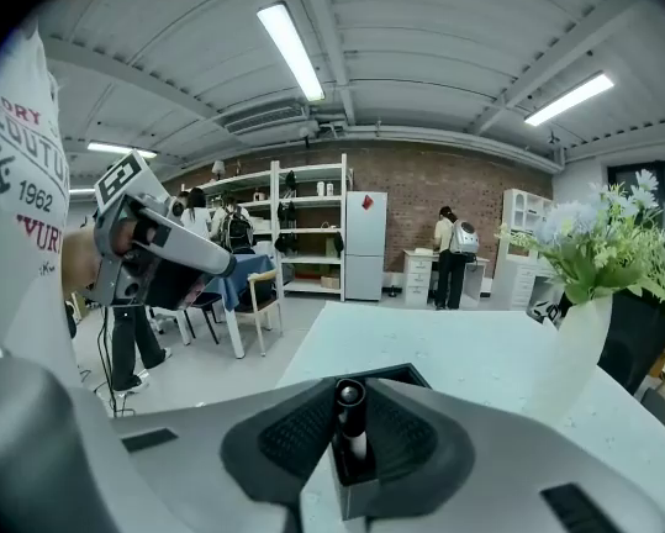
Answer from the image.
Would you say pixel x=405, y=216 sits under 4 metres away from the camera?
(a) No
(b) Yes
b

What's the length of the vector from pixel x=503, y=209 to pixel x=491, y=374?
(a) 3.5 metres
(b) 6.0 metres
a

camera to pixel x=336, y=141 distance pls
(a) 2.8 metres
(b) 7.9 metres
(c) 4.7 metres
(d) 1.6 metres
a

Estimate how far from the lens pixel x=494, y=132 is.
(a) 1.1 metres
(b) 2.0 metres
b

